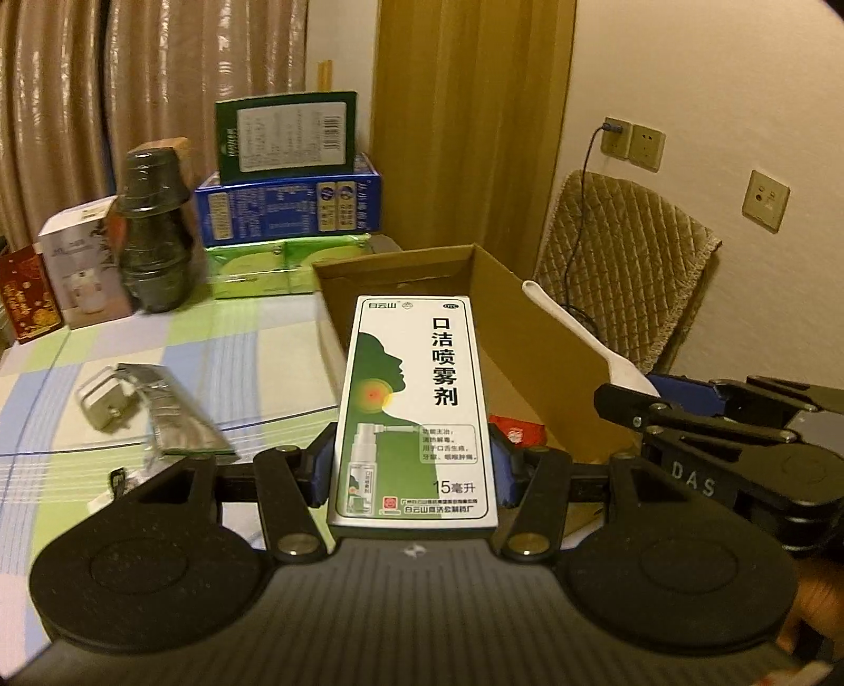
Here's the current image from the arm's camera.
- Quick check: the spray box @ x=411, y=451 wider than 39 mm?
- yes
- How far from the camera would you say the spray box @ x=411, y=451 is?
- Its depth is about 125 mm.
